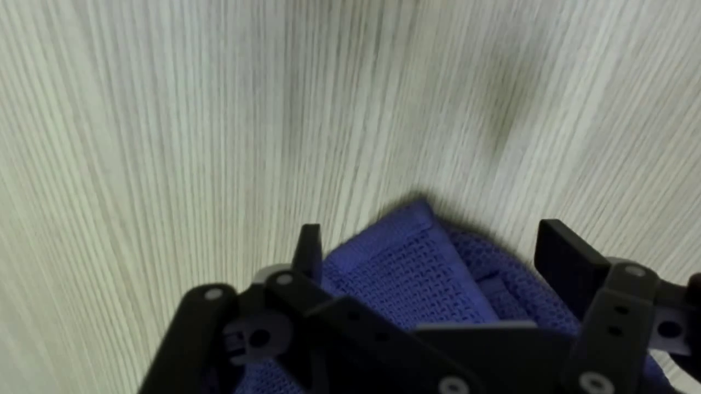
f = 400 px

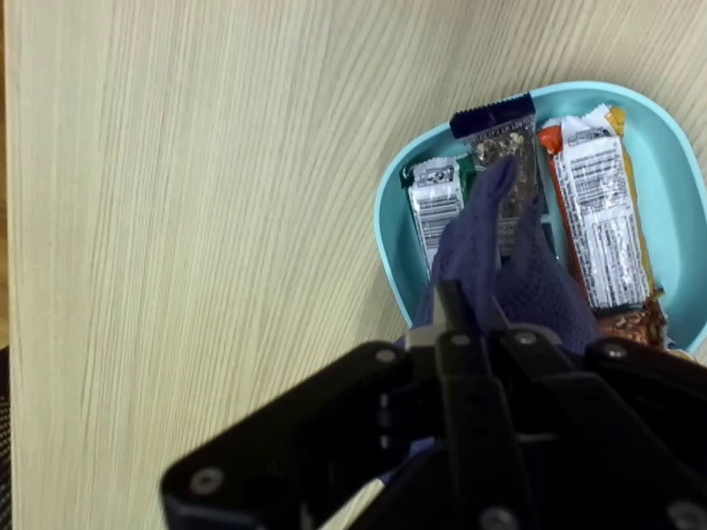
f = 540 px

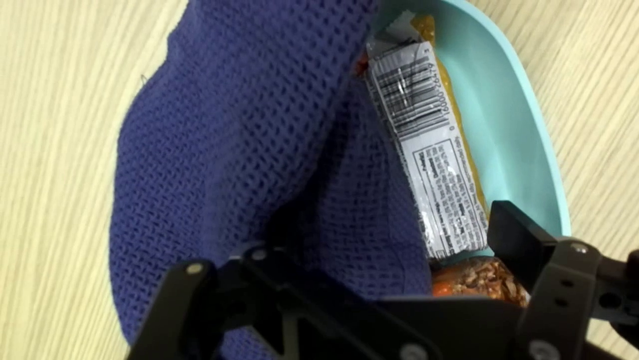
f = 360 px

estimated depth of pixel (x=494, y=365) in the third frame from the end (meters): 0.082
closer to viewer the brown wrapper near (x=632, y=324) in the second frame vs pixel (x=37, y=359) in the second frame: brown wrapper near (x=632, y=324) in the second frame
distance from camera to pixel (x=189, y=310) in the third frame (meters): 0.088
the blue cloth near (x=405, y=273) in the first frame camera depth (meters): 0.215
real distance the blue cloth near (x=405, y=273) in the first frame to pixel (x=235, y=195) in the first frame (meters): 0.103
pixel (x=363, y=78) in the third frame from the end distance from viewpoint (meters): 0.181
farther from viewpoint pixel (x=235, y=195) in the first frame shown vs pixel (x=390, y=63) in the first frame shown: pixel (x=235, y=195) in the first frame shown
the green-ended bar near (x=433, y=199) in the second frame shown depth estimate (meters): 0.328
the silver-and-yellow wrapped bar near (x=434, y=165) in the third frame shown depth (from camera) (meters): 0.167
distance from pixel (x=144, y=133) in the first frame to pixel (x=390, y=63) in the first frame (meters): 0.131
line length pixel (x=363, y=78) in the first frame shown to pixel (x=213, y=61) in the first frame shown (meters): 0.069
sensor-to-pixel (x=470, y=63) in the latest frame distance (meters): 0.181
